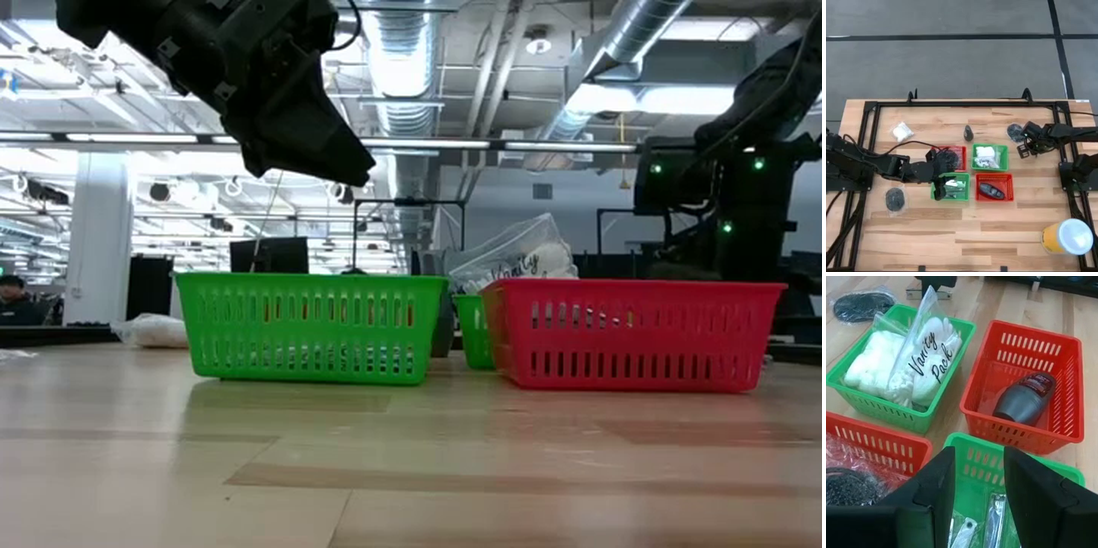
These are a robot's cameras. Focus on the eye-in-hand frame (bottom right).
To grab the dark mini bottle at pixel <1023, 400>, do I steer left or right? right
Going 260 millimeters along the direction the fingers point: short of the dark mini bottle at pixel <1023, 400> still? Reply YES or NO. NO
